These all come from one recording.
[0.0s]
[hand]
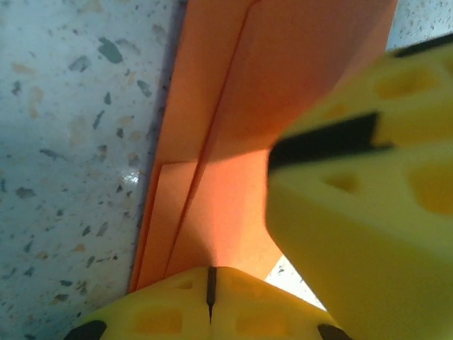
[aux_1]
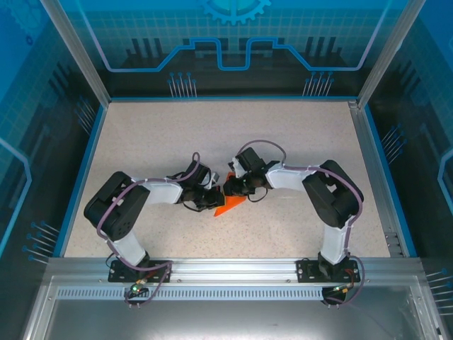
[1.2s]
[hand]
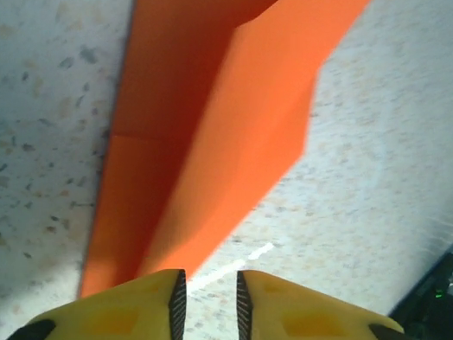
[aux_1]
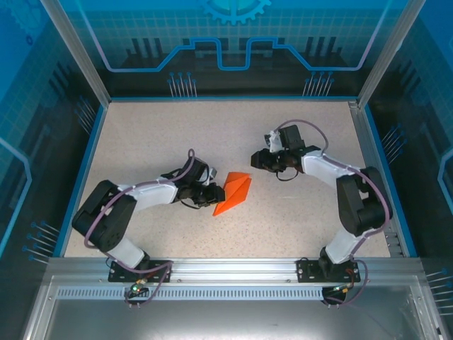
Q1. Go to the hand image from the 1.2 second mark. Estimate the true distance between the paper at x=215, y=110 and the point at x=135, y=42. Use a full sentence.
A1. The vector from the paper at x=215, y=110 to the point at x=135, y=42 has a length of 3.6 cm.

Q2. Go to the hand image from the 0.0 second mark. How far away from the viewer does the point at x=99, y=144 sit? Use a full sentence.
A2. The point at x=99, y=144 lies at roughly 6.1 cm from the camera.

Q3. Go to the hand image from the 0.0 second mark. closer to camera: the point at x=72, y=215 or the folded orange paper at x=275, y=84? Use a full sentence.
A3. Weighing the point at x=72, y=215 against the folded orange paper at x=275, y=84 for camera distance, the nearer is the point at x=72, y=215.

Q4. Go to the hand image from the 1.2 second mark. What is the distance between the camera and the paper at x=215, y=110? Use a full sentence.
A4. The distance from the camera to the paper at x=215, y=110 is 11.6 cm.

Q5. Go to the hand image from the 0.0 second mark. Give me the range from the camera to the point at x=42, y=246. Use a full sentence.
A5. The point at x=42, y=246 appears at a camera distance of 5.9 cm.

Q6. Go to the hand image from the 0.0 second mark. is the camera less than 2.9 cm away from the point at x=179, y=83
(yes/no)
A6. No.

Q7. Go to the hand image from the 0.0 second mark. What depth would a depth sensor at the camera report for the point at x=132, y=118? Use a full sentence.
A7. The range from the camera to the point at x=132, y=118 is 6.4 cm.

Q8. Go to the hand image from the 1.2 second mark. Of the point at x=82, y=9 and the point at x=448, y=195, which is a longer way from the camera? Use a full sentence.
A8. Seen from the camera, of the point at x=82, y=9 and the point at x=448, y=195 the further one is the point at x=448, y=195.

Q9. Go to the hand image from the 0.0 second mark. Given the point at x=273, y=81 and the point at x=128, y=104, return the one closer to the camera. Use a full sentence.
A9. In the comparison between the point at x=273, y=81 and the point at x=128, y=104, the closer to the camera is the point at x=128, y=104.

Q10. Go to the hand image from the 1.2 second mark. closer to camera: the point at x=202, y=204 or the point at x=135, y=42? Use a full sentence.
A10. The point at x=202, y=204 and the point at x=135, y=42 differ in depth, and the closer of them is the point at x=135, y=42.

